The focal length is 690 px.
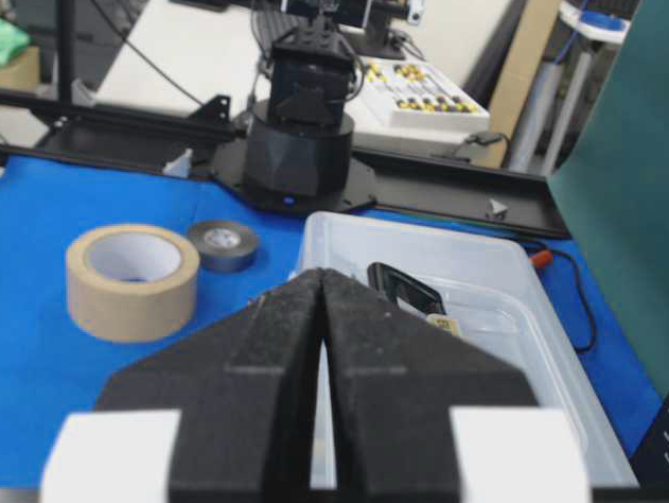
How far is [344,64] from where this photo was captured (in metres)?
0.699

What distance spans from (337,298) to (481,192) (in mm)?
831

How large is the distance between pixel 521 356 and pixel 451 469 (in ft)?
1.357

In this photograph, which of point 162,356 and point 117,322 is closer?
point 162,356

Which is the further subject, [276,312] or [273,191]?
[273,191]

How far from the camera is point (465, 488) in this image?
7.7cm

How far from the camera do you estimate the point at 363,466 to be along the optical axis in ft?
0.241

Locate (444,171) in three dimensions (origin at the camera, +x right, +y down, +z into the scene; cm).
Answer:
(15.2, -11.0, 95.2)

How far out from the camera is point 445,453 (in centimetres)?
7.7

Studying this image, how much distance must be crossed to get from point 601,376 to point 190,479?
611 millimetres

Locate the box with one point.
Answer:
(471, 305)

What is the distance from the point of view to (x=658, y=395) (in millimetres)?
612

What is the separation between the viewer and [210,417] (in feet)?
0.261

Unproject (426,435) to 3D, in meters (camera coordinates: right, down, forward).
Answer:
(0.010, 0.021, 0.078)

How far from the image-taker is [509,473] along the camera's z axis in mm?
77

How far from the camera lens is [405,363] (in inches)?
3.62

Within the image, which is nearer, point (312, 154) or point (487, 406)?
point (487, 406)
